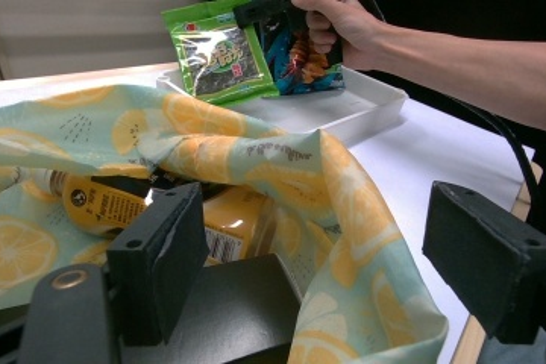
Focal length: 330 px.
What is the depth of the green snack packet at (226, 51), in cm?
41.2
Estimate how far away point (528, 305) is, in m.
0.066
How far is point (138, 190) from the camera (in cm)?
19.6
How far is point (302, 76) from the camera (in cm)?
48.8
